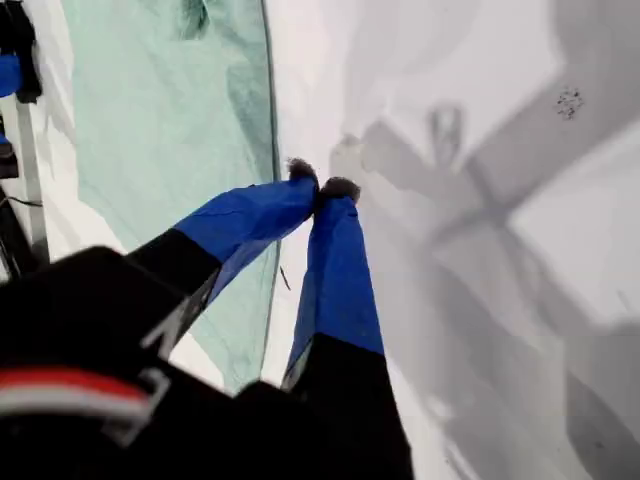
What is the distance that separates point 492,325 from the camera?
160 millimetres

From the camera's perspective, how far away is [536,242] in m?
0.140

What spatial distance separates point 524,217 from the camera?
14.0cm

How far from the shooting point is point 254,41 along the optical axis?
188mm
